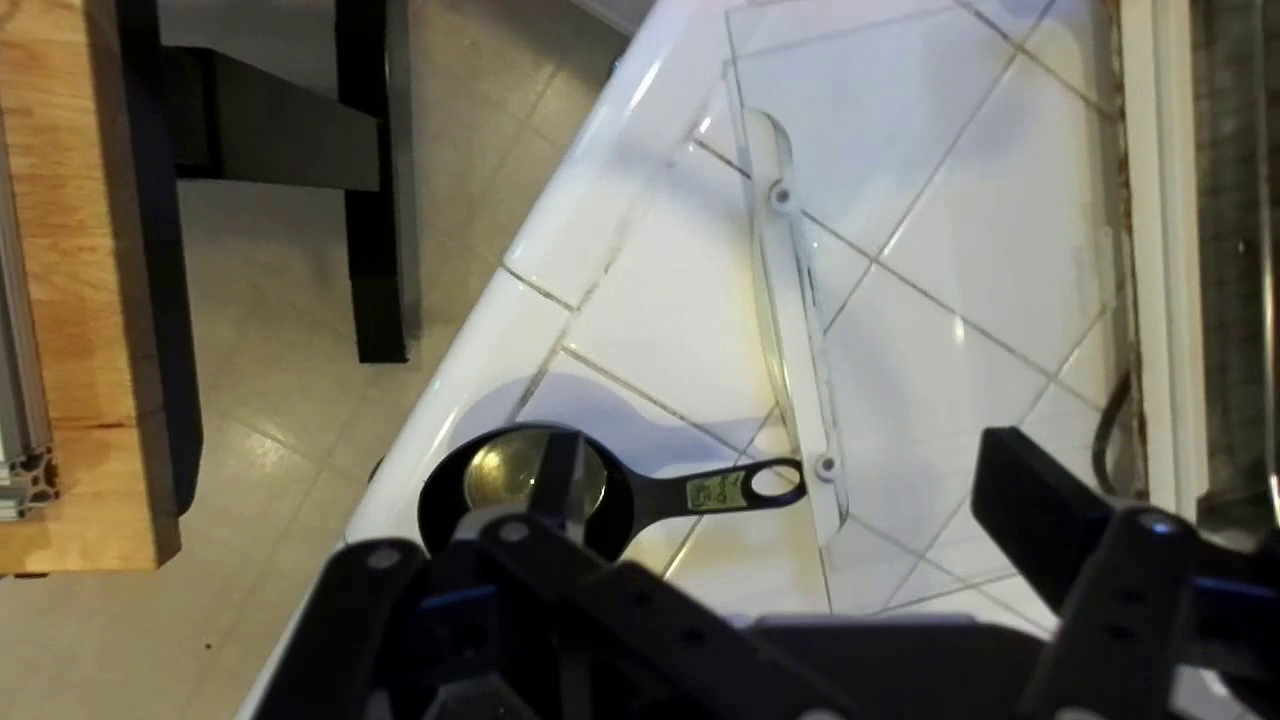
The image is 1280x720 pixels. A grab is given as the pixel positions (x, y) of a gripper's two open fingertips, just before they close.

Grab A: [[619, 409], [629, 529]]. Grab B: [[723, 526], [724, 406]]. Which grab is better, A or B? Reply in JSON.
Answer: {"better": "B", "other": "off_balance"}

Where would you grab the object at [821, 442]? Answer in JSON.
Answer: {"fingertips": [[740, 335], [837, 332]]}

